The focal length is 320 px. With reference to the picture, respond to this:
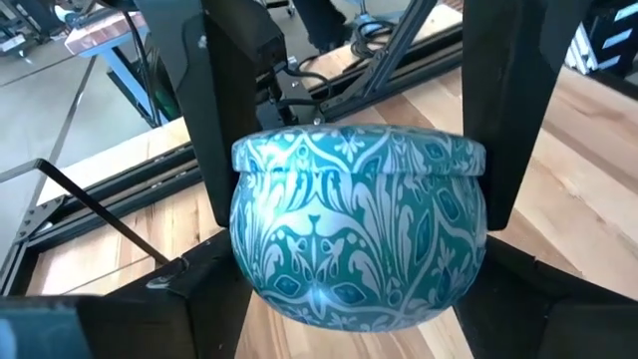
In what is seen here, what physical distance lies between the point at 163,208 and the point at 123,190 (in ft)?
0.37

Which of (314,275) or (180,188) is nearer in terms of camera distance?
(314,275)

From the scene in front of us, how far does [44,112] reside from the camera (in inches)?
121.21

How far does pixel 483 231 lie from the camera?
2.92 inches

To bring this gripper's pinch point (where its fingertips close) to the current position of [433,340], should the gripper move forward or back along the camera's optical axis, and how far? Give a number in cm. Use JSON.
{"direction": "forward", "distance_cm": 15.1}

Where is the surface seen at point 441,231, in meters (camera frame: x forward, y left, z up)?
(0.064, -0.024, -0.010)

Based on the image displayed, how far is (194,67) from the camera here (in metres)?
0.08

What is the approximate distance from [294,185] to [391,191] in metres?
0.02

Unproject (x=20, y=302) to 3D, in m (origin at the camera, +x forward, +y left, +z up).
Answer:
(0.036, 0.034, -0.014)

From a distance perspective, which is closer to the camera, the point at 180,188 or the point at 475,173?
the point at 475,173

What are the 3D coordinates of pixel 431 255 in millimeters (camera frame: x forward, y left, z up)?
(64, -22, -15)

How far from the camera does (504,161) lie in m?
0.08

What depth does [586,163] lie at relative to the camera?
1.083 ft

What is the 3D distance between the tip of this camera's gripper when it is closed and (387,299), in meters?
0.05

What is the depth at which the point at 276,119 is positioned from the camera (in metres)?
0.43

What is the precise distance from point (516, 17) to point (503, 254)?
53mm

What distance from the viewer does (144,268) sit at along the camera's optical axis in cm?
39.2

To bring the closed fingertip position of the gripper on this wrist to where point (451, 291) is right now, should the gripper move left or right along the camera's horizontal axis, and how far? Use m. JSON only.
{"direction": "right", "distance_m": 0.018}

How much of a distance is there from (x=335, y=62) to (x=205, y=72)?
55.7 cm

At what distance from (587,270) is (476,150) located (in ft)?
0.92

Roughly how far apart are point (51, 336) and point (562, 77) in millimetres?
544

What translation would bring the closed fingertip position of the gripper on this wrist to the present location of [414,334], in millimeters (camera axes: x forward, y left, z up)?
(158, -67, -108)

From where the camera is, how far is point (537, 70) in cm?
7.2

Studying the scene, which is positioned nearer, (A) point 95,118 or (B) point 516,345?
(B) point 516,345

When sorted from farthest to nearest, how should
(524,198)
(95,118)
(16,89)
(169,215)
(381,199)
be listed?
(16,89) > (95,118) > (169,215) > (524,198) > (381,199)

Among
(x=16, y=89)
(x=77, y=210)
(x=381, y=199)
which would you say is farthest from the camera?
(x=16, y=89)

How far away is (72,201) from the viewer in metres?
0.51
